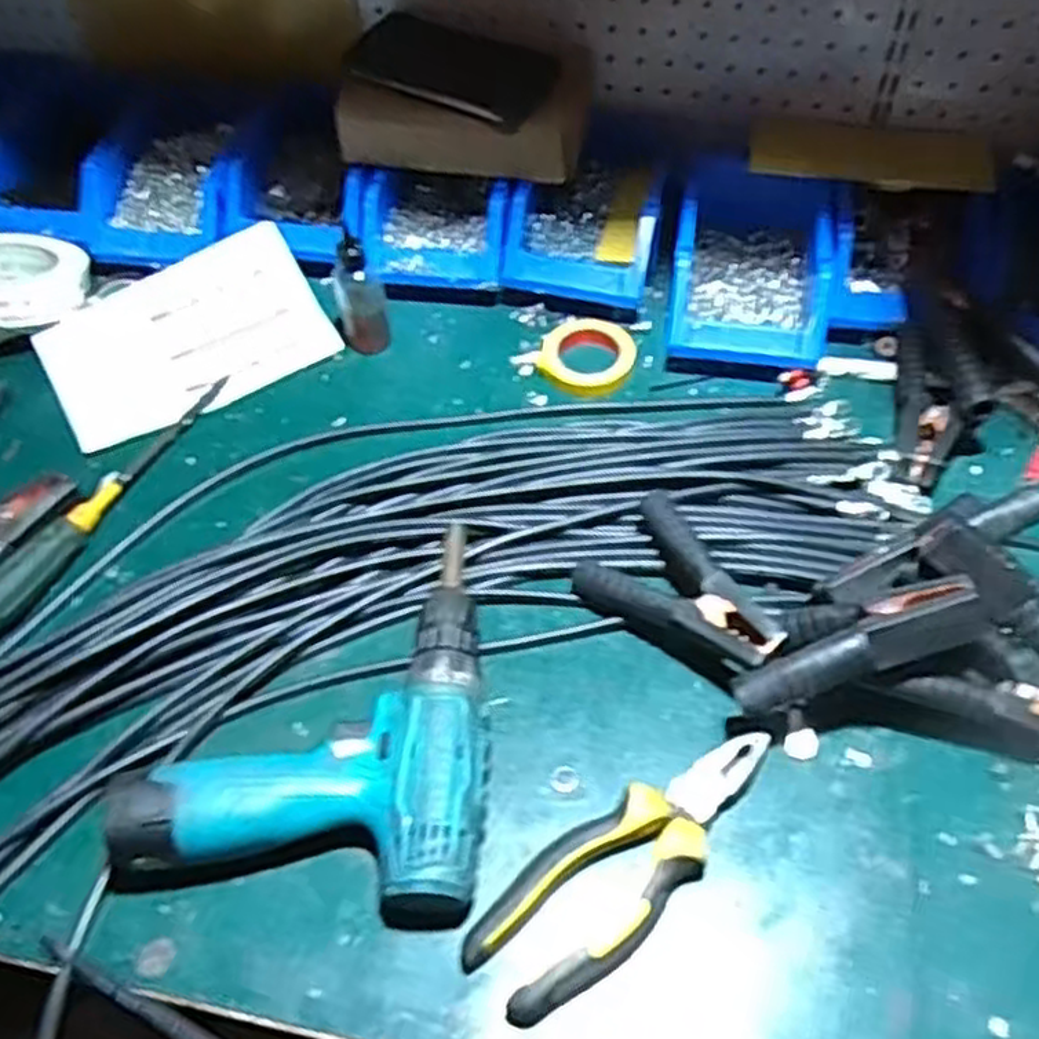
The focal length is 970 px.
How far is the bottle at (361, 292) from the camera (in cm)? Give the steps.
Opposite edges: (347, 230), (366, 355)
Real span across the line of sight ≈ 9.7 cm
Span in pixels = √((366 - 347)² + (355 - 230)²) = 126 px
Depth = focal length · real span / span in pixels = 970 · 9.7 / 126 = 74.7 cm
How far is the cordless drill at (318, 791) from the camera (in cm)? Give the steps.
Opposite edges: (454, 524), (454, 926)
Real span across the line of sight ≈ 23.3 cm
Span in pixels = 926 - 524 = 402 px
Depth = focal length · real span / span in pixels = 970 · 23.3 / 402 = 56.2 cm
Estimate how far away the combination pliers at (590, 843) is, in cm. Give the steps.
Opposite edges: (772, 738), (506, 1006)
Real span across the line of sight ≈ 20.0 cm
Span in pixels = √((772 - 506)² + (1006 - 738)²) = 378 px
Depth = focal length · real span / span in pixels = 970 · 20.0 / 378 = 51.3 cm
